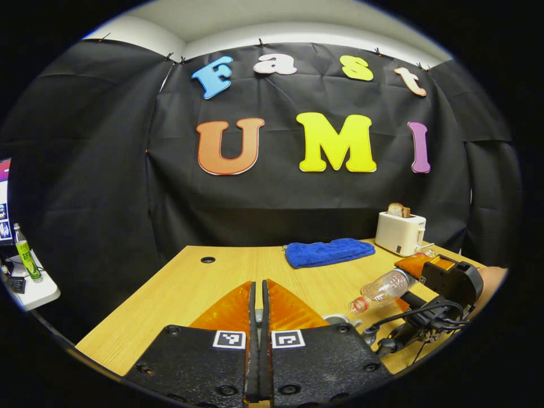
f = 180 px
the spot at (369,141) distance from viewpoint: 67.6 cm
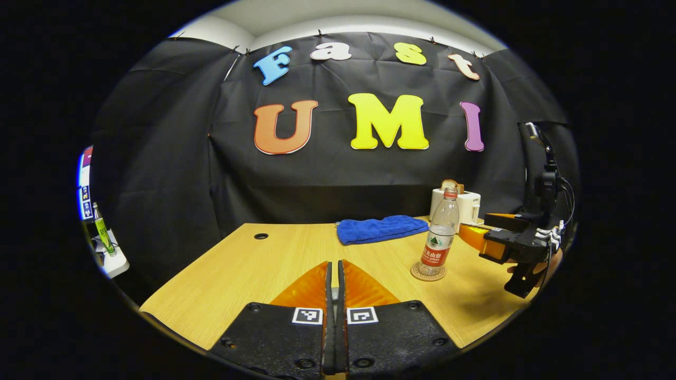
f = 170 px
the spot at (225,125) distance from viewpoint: 67.2 cm
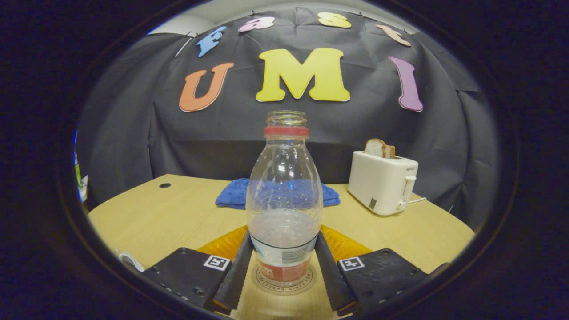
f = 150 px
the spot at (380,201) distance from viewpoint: 28.8 cm
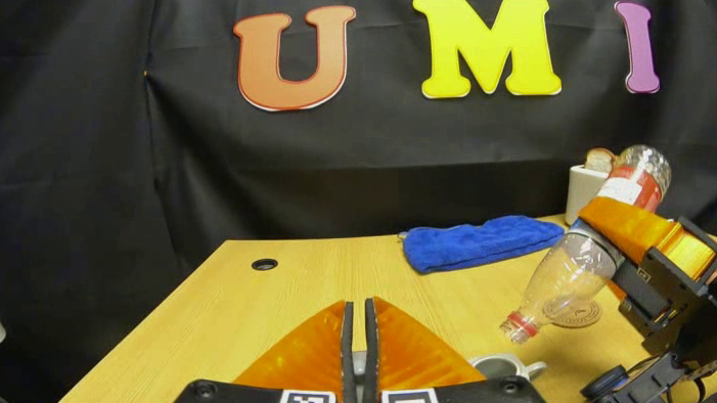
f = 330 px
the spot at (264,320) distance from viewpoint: 42.8 cm
